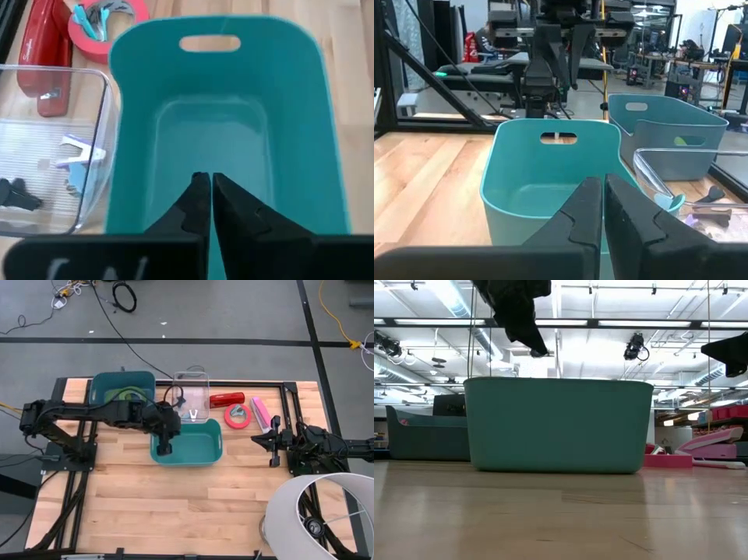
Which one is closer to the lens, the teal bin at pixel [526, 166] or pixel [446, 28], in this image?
The teal bin at pixel [526, 166] is closest.
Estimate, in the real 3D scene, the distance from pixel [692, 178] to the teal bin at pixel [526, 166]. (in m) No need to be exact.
Close to 0.3 m.
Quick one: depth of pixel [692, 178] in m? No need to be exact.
The camera is 0.6 m from pixel [692, 178].
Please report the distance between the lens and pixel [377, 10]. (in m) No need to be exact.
Pixel [377, 10] sits about 0.6 m away.
